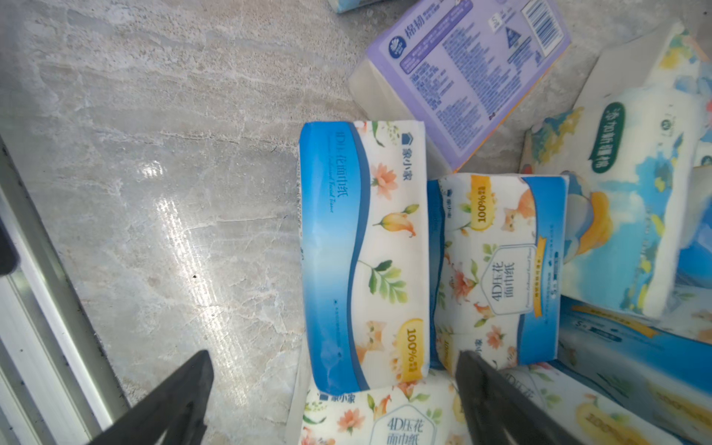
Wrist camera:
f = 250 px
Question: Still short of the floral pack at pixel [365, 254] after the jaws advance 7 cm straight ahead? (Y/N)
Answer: N

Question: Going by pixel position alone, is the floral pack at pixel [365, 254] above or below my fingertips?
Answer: above

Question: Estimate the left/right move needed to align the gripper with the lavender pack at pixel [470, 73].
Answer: right 9.0 cm

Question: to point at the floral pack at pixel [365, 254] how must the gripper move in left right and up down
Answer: right 1.2 cm; up 1.5 cm

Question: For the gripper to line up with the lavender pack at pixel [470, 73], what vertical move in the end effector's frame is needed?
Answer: up 9.7 cm

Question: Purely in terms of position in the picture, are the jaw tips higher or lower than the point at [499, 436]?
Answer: higher

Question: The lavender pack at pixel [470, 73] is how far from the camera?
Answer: 17.4 cm

